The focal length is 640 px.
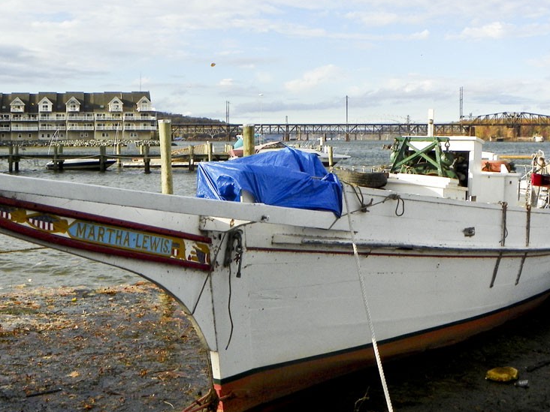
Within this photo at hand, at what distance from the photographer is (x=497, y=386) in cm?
777

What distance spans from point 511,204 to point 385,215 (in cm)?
418

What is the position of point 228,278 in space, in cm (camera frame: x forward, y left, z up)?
(605, 44, -70)

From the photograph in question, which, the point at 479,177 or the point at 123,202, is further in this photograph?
the point at 479,177

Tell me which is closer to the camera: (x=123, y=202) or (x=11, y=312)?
(x=123, y=202)

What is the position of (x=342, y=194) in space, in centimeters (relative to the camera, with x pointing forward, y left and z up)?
(674, -72, 12)

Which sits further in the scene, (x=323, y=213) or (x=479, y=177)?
(x=479, y=177)

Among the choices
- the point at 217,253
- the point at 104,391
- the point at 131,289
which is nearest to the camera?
the point at 217,253

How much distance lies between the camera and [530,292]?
10684mm

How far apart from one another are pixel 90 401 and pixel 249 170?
3.07m

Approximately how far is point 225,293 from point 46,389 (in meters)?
2.65

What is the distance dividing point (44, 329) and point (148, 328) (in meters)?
1.50

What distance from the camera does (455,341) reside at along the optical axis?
9.01 m

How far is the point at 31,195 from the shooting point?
4866 millimetres

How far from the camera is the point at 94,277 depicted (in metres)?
13.4

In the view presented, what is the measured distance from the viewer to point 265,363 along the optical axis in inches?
255

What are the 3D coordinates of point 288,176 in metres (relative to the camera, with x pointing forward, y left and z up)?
(6.40, -0.14, 0.29)

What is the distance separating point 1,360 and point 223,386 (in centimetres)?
341

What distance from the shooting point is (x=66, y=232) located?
16.5ft

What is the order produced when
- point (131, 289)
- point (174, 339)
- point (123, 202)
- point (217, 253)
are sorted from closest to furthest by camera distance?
point (123, 202), point (217, 253), point (174, 339), point (131, 289)

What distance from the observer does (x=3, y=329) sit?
30.3 ft

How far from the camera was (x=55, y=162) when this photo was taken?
5032 centimetres

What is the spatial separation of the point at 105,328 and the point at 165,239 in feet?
14.5
